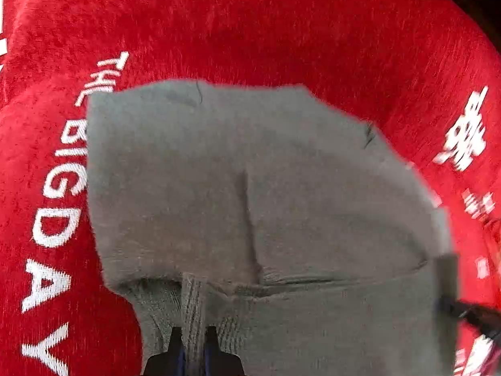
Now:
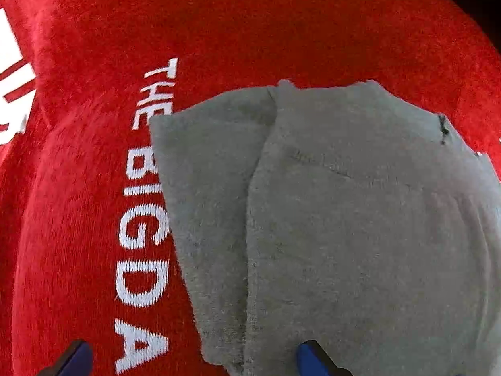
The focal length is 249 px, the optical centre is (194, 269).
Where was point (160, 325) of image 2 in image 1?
[66, 264]
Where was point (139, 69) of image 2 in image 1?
[93, 58]
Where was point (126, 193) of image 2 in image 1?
[57, 154]
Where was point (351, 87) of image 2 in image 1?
[276, 89]
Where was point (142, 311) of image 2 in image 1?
[51, 251]
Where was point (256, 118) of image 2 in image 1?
[179, 103]
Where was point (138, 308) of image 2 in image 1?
[49, 249]
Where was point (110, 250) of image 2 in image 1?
[34, 198]
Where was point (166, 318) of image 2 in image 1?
[71, 258]
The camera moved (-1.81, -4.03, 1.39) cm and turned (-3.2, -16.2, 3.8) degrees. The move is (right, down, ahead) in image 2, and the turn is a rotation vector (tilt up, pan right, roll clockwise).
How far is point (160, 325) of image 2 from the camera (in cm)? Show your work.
Same point in image 1: (66, 264)
Lens distortion: too large to triangulate
Estimated depth ≈ 14.2 cm
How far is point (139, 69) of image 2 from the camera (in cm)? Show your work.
Same point in image 1: (93, 58)
Lens distortion: too large to triangulate
Estimated depth ≈ 18.2 cm
